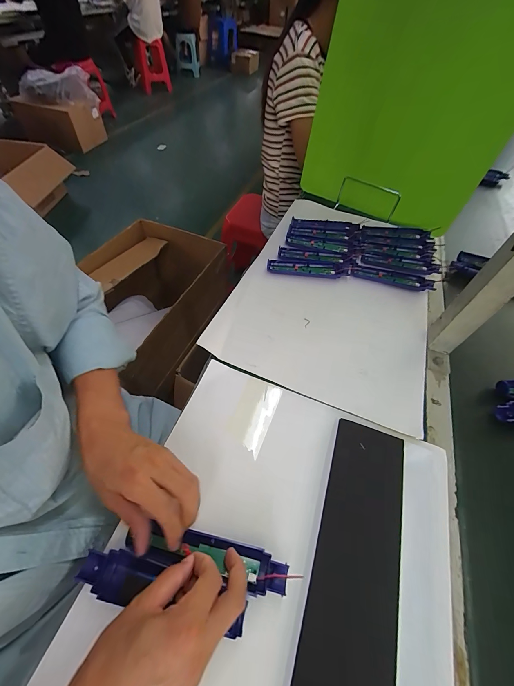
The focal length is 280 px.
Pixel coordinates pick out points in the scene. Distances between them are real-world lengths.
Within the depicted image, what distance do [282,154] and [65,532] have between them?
3.496 ft

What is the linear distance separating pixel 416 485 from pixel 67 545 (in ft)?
1.369

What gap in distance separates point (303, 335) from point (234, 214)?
0.916 m

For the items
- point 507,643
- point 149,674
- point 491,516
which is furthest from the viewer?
point 491,516

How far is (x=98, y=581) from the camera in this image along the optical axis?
274mm

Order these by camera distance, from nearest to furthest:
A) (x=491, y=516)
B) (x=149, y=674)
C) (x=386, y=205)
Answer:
1. (x=149, y=674)
2. (x=491, y=516)
3. (x=386, y=205)

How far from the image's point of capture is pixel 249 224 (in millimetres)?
1179

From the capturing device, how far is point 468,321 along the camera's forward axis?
0.444 meters

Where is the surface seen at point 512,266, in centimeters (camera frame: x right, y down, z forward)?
(33.3, -10.0, 36.4)

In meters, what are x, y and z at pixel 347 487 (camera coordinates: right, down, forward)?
(0.127, 0.201, 0.390)

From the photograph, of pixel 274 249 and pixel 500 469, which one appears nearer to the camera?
pixel 500 469

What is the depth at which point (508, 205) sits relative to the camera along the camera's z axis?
103.3cm

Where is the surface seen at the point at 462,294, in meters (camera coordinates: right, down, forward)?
(0.330, -0.078, 0.450)

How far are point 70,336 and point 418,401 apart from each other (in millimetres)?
516

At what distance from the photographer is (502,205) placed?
40.61 inches

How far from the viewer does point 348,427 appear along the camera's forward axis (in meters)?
0.407

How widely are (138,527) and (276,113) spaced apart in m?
1.029

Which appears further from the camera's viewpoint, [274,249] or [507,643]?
[274,249]

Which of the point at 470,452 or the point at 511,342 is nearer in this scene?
the point at 470,452

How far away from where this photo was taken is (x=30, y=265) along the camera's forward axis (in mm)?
257

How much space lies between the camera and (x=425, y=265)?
647mm

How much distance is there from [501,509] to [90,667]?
53.6 cm

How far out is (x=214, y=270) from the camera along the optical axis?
1052 mm
